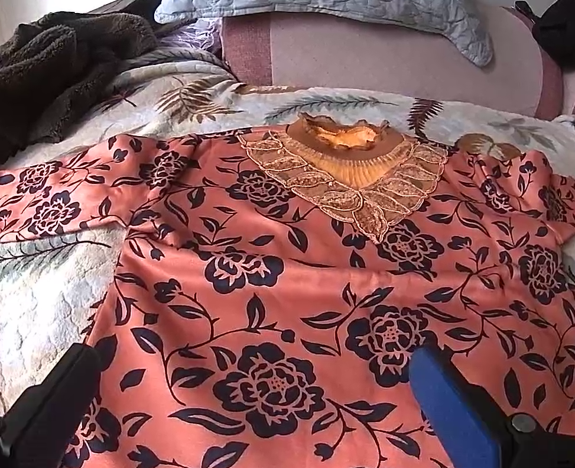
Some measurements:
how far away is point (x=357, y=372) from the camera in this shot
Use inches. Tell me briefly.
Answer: From where the picture was taken, point (x=357, y=372) is about 9.9 inches away.
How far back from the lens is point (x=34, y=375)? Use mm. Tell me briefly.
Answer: The camera is separated from point (x=34, y=375) by 223 millimeters.
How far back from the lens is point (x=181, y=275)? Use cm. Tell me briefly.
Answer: The camera is separated from point (x=181, y=275) by 30.2 centimeters.
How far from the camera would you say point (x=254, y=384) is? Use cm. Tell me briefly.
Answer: Point (x=254, y=384) has a depth from the camera of 24.1 centimeters.
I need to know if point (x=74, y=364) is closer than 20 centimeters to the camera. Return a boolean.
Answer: true
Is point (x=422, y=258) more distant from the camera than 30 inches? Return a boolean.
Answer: false
